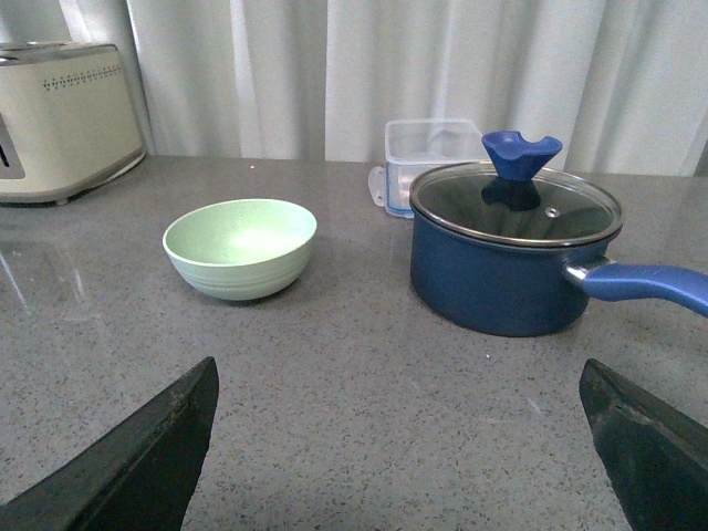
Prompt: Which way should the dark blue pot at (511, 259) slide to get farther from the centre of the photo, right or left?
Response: Right.

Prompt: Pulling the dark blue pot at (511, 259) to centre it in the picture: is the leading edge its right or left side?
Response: Left.

